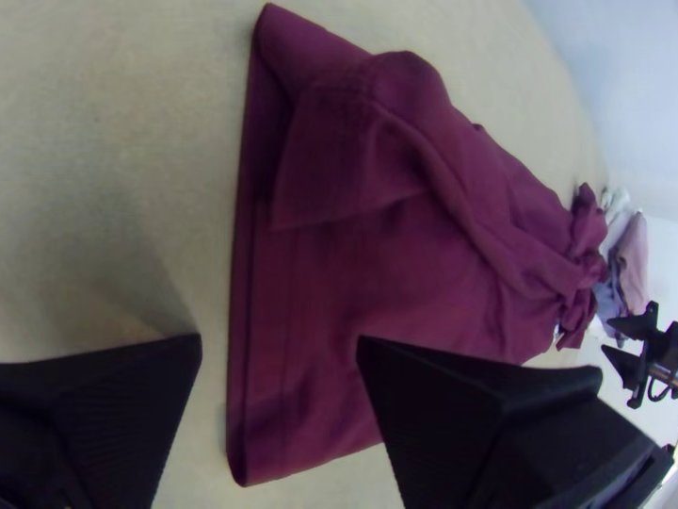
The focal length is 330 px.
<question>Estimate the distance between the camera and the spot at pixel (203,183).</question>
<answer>9.8 cm.</answer>
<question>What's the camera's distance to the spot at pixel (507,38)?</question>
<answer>20.5 cm.</answer>
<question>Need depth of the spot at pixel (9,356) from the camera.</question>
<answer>6.3 cm.</answer>
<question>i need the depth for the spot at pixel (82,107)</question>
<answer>6.8 cm.</answer>
